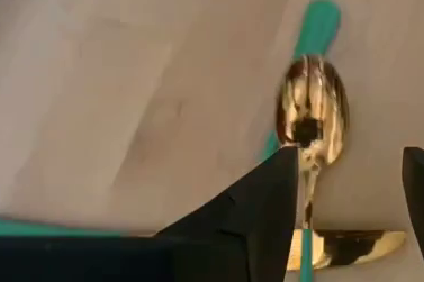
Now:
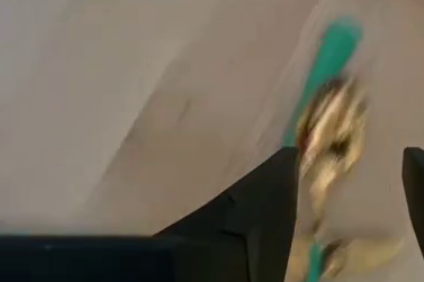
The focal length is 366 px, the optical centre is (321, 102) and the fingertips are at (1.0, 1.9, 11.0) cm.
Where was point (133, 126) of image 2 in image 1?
[136, 131]
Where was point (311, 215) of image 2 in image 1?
[303, 204]
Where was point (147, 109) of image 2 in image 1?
[147, 115]
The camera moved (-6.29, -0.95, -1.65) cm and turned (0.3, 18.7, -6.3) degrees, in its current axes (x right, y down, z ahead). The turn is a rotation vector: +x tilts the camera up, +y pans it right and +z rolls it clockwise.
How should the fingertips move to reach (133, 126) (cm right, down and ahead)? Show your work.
Match in image 1: (136, 131)
Lens distortion: small
With the camera's turn undone = (136, 131) rotated by (-0.3, -18.7, 6.3) degrees = (-55, 107)
Shift in x = -55 − 133 = -188 px
Pixels from centre = -55 − 321 = -376 px
Depth = (focal length × move right − pixels from centre × move ahead) ÷ shift = (366 × (-6.29) − (-376) × (-1.65)) ÷ (-188) = (-2302.14 − 620.4) ÷ (-188) = -2922.54 ÷ (-188) = 15.5 cm
Right of the camera = (x − centre x) × depth ÷ focal length = (133 − 321) × 15.5 ÷ 366 = -8.0 cm
Down from the camera = (y − centre y) × depth ÷ focal length = (126 − 102) × 15.5 ÷ 366 = 1.0 cm
Offset = (right, down, depth) − fingertips = (-8.0, 1.0, 15.5) − (1.0, 1.9, 11.0) = (-9.0, -0.9, 4.5) cm
Would the fingertips close on that exact spot? no
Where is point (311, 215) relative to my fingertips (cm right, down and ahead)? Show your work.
Match in image 1: (303, 204)
Lens distortion: small
With the camera's turn undone = (303, 204) rotated by (-0.3, -18.7, 6.3) degrees = (164, 204)
Shift in x = 164 − 311 = -147 px
Pixels from centre = 164 − 321 = -157 px
Depth = (focal length × move right − pixels from centre × move ahead) ÷ shift = (366 × (-6.29) − (-157) × (-1.65)) ÷ (-147) = (-2302.14 − 259.05) ÷ (-147) = -2561.19 ÷ (-147) = 17.4 cm
Right of the camera = (x − centre x) × depth ÷ focal length = (311 − 321) × 17.4 ÷ 366 = -0.5 cm
Down from the camera = (y − centre y) × depth ÷ focal length = (215 − 102) × 17.4 ÷ 366 = 5.4 cm
Offset = (right, down, depth) − fingertips = (-0.5, 5.4, 17.4) − (1.0, 1.9, 11.0) = (-1.5, 3.5, 6.4) cm
Would the fingertips close on that exact spot? no
